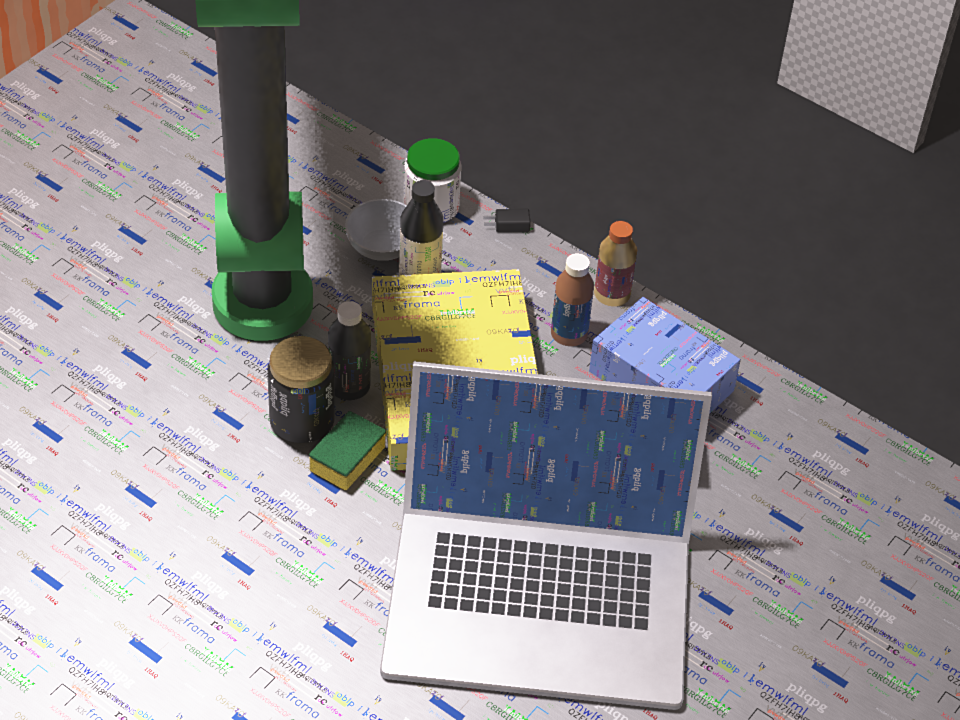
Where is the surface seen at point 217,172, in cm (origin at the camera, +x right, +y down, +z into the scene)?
(-37.4, -26.7, 297.4)

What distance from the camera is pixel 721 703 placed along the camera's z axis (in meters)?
2.43

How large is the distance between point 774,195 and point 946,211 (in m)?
0.33

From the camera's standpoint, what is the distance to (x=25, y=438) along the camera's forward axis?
263.9 cm

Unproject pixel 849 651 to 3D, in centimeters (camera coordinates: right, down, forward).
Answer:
(44.0, 34.7, 248.7)

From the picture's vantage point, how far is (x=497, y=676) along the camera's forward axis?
242.6cm

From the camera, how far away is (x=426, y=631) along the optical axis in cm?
246.3

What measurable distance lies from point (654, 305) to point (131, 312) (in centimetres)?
69.7

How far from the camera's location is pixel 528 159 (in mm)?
4001

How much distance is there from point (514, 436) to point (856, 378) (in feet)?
4.34

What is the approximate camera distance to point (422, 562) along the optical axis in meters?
2.53

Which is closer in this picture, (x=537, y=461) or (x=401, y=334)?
(x=537, y=461)

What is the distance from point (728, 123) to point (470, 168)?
52.9cm

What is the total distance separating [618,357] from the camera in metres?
2.70

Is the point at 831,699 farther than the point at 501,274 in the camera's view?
No

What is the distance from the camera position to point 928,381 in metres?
3.67

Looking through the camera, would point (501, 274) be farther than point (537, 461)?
Yes
